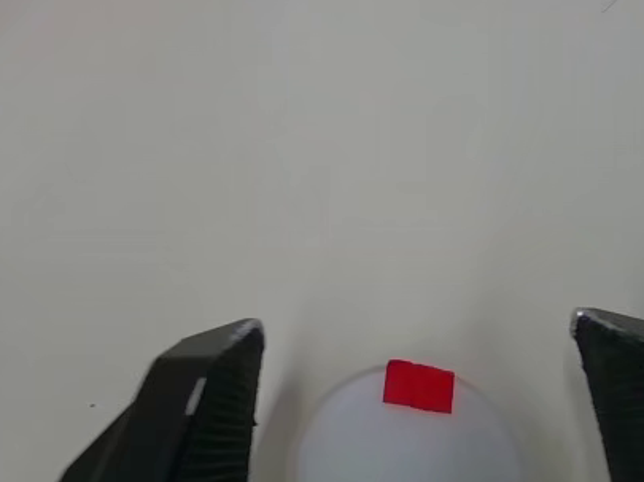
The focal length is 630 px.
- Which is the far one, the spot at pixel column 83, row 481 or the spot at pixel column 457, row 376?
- the spot at pixel column 457, row 376
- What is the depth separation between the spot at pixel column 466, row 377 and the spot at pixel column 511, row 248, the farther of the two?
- 2.3cm
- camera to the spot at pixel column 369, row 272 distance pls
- 13.5cm
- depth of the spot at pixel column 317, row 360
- 12.0cm
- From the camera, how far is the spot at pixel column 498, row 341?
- 11.6cm
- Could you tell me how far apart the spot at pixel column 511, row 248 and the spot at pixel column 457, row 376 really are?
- 4.2cm
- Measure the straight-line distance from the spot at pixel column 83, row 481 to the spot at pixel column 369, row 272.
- 8.1cm
